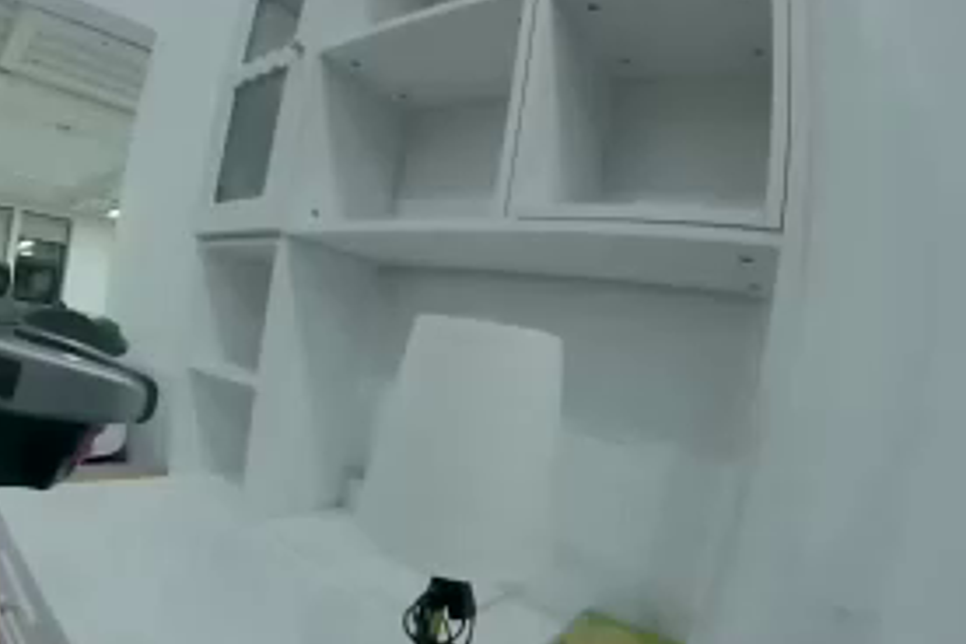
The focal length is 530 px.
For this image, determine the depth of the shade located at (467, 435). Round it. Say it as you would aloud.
Thirty-five centimetres.

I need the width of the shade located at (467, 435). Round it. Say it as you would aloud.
Thirteen centimetres.

